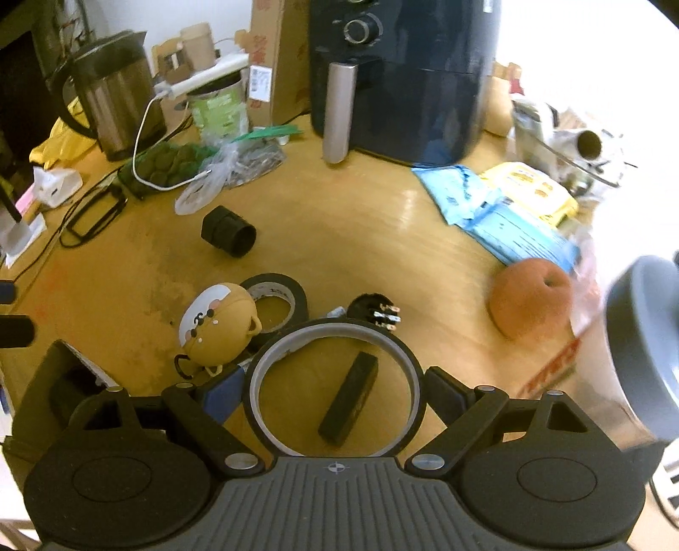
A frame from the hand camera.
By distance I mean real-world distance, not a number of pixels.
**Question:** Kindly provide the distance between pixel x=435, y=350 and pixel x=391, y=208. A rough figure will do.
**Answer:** 186 mm

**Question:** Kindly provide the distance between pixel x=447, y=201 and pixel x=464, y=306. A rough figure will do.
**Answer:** 135 mm

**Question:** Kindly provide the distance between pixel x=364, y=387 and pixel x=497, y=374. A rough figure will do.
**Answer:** 126 mm

